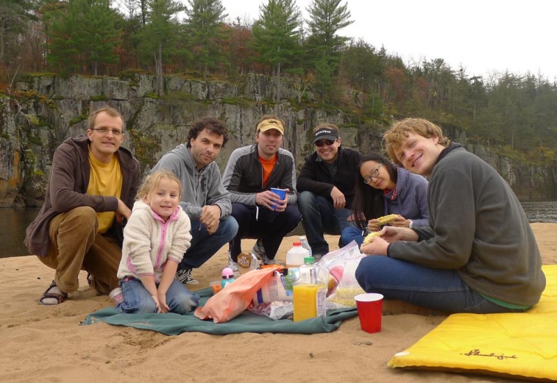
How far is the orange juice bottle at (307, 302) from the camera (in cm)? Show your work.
Endpoints: (306, 283), (306, 319)
Real span ~ 25.2 cm
Span in pixels = 319 - 283 = 36 px
Focal length ~ 450 px
Depth = focal length * real span / span in pixels = 450 * 25.2 / 36 = 315.0 cm
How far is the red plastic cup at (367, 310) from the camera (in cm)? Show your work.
Endpoints: (369, 292), (368, 333)
Real span ~ 25.4 cm
Span in pixels = sqrt((369 - 368)**2 + (333 - 292)**2) = 41 px
Depth = focal length * real span / span in pixels = 450 * 25.4 / 41 = 278.8 cm
